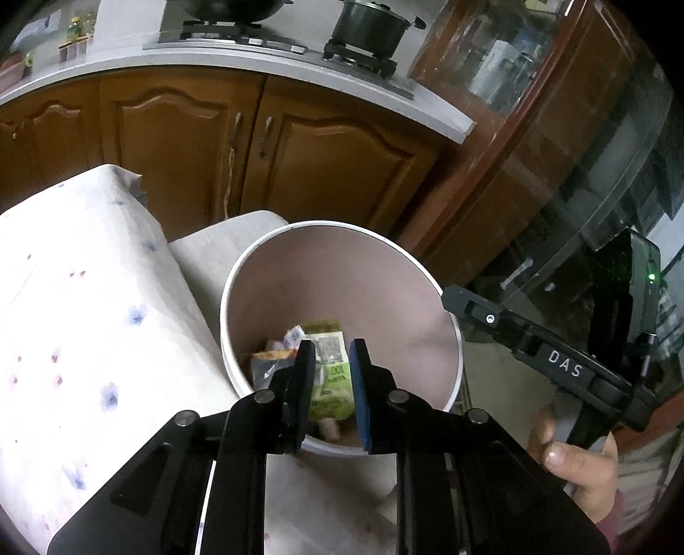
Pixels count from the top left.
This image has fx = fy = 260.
does the camera sit more than 10 inches from pixel (378, 77)
Options: Yes | No
Yes

does the camera sit more than 30 inches from pixel (364, 89)
Options: No | Yes
No

does the camera sit more than 8.3 inches from pixel (131, 305)
Options: No | Yes
No

does the camera sit more than 2 inches from pixel (542, 354)
Options: No | Yes
Yes

does the camera sit more than 100 inches from pixel (497, 357)
Options: Yes | No
No

